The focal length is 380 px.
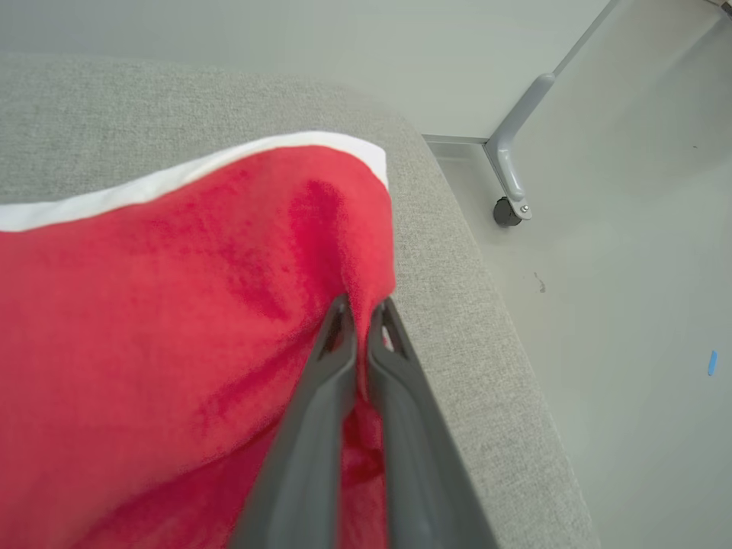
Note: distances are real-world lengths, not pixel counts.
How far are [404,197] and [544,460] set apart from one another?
17.4cm

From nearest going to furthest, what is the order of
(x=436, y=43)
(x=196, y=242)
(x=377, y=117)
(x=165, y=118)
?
1. (x=196, y=242)
2. (x=165, y=118)
3. (x=377, y=117)
4. (x=436, y=43)

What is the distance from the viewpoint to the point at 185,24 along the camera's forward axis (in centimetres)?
46.1

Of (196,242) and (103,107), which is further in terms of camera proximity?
(103,107)

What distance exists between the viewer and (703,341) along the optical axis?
2.479 ft

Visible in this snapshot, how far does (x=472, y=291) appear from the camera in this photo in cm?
24.0

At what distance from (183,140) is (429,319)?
0.17 meters

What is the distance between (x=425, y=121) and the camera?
743 millimetres

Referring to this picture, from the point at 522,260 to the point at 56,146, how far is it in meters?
0.71

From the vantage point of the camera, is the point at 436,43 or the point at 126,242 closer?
the point at 126,242

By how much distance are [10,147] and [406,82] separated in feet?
1.98

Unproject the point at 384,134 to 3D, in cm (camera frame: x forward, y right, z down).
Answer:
(28.9, 1.4, -10.7)

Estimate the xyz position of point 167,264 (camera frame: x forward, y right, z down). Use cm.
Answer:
(14.9, -8.1, -0.4)

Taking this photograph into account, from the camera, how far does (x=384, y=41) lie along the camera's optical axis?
57.1 cm

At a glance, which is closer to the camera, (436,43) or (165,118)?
(165,118)

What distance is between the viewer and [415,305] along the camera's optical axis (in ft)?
0.70

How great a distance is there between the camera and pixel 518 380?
22.0cm

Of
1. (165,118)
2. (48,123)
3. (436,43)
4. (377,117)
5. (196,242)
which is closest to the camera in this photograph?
(196,242)

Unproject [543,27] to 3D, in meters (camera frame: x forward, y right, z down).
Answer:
(0.636, 0.300, -0.417)

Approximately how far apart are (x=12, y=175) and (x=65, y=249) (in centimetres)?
5.2

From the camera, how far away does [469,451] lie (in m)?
0.19

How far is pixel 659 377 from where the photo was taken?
0.69 m

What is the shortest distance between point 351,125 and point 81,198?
0.18 meters
